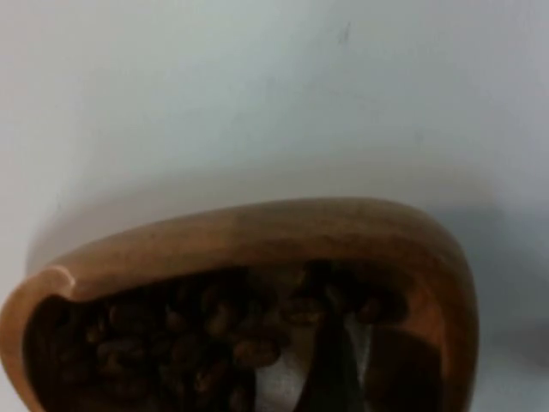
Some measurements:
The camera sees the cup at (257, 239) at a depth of 9 cm.
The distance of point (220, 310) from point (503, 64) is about 8 cm.
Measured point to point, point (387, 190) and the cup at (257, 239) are 4 cm apart.
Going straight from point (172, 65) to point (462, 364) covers 8 cm.
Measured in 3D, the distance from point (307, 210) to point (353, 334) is 4 cm.
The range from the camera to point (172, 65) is 11 cm.
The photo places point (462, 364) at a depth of 10 cm.
